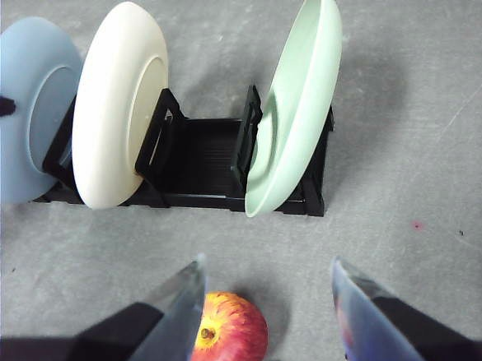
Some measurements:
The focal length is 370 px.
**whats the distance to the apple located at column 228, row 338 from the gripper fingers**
About 177 mm

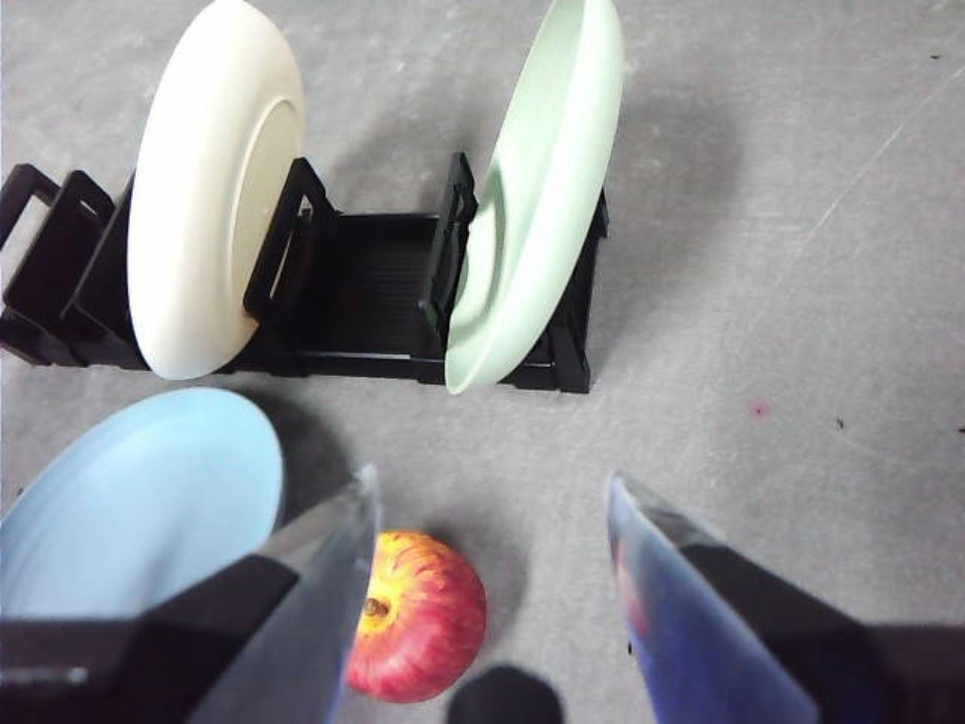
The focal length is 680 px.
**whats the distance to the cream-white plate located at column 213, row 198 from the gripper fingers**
About 217 mm

